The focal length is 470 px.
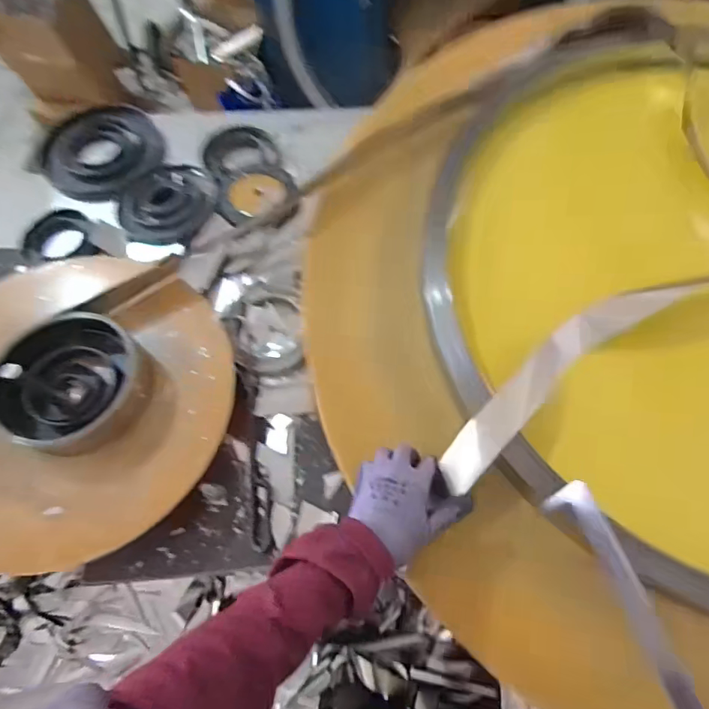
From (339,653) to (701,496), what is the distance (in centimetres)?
88.7

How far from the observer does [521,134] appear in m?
0.737

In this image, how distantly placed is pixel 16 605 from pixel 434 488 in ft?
4.114

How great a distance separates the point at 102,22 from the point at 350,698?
2.190 meters

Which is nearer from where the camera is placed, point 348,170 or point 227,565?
point 227,565

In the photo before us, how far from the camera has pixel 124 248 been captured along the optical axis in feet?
2.534

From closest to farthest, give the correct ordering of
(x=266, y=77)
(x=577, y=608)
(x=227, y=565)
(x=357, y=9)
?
1. (x=577, y=608)
2. (x=227, y=565)
3. (x=357, y=9)
4. (x=266, y=77)

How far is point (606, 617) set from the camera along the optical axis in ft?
1.469

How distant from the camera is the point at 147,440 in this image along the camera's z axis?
0.567 metres

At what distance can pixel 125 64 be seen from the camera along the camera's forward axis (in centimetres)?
183.6

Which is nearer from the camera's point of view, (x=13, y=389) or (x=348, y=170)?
(x=13, y=389)

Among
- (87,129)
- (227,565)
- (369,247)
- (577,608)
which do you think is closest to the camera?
(577,608)

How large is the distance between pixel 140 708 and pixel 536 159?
0.836 metres

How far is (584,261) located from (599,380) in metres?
0.334

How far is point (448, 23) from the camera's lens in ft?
6.358

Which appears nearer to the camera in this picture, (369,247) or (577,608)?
(577,608)

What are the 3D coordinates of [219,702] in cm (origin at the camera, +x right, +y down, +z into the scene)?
(-9.2, 24.2, 32.0)

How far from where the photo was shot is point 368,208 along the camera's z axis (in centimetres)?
67.8

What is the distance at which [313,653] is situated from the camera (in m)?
1.107

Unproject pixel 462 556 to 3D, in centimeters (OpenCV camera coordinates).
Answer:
(12.3, 22.6, 50.0)

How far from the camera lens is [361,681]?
1057 mm

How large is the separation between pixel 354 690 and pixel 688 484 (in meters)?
0.871

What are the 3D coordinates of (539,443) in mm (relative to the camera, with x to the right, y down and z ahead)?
(452, 216, 1089)
